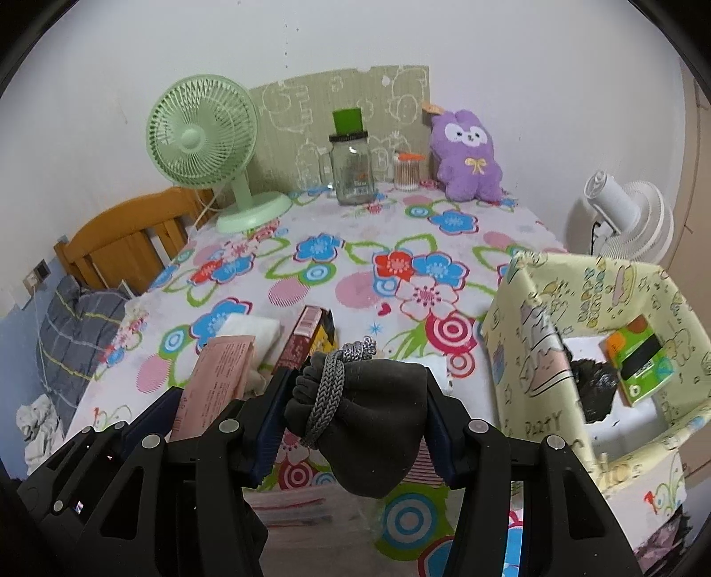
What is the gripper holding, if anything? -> A dark grey drawstring pouch
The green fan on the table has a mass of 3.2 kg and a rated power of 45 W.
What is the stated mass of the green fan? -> The stated mass of the green fan is 3.2 kg.
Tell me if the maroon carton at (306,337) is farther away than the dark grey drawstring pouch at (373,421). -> Yep
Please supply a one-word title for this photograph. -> Tabletop
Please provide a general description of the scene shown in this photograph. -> A table covered with a colourful floral cloth stands against a pale wall, with a green fan, a glass jar and a purple plush toy towards the back. A yellow patterned box containing a few items sits on the right, and a wooden chair or headboard is visible on the left. In the foreground, a black robotic gripper is positioned over the table.
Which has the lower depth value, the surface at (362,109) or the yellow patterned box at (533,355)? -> Looks like the yellow patterned box at (533,355).
